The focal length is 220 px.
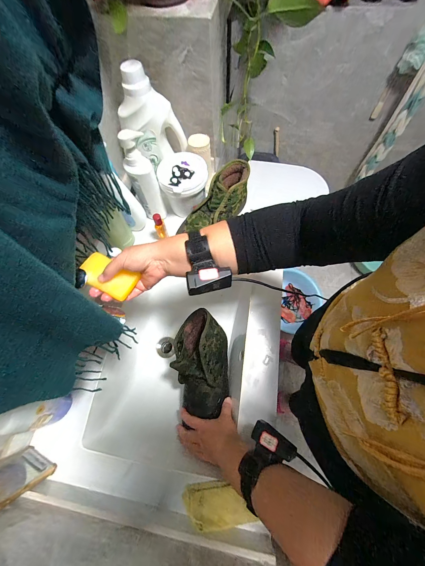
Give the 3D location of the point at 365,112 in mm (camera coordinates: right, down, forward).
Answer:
(822, -914, 1204)

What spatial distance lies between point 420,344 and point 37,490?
2.000 feet

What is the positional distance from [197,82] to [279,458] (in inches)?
30.85

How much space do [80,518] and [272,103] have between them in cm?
169.1

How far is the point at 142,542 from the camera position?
0.337 metres

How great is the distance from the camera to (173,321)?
0.708 m

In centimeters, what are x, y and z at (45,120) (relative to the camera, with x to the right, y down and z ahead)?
(-21.2, -20.6, 28.5)

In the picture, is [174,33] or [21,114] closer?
[21,114]

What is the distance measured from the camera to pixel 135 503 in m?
0.408

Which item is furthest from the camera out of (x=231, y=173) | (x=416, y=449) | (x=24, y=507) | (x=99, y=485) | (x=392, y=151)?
(x=392, y=151)

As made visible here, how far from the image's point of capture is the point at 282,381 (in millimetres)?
1200

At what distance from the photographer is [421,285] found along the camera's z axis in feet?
0.633

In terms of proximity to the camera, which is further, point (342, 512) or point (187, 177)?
point (187, 177)

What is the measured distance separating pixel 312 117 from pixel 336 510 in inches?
63.16

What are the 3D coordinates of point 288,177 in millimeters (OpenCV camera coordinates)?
(429, -592, 1264)

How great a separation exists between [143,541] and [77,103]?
635mm

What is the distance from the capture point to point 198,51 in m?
0.478

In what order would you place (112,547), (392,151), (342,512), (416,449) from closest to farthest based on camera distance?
(416,449) < (342,512) < (112,547) < (392,151)

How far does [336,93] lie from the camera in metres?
1.121

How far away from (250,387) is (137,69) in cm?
71.2

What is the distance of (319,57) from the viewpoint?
3.500 feet

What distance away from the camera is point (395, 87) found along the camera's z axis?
42.15 inches

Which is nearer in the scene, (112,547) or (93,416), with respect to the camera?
(112,547)
